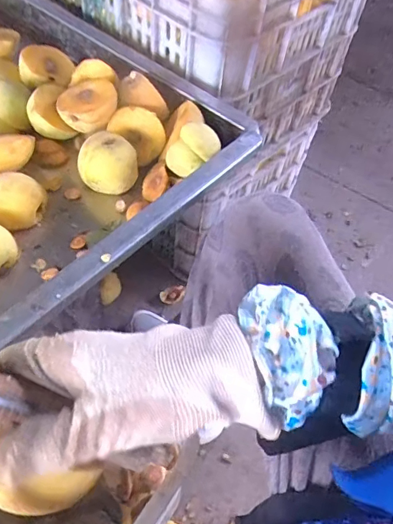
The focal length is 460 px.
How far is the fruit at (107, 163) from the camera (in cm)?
48.9
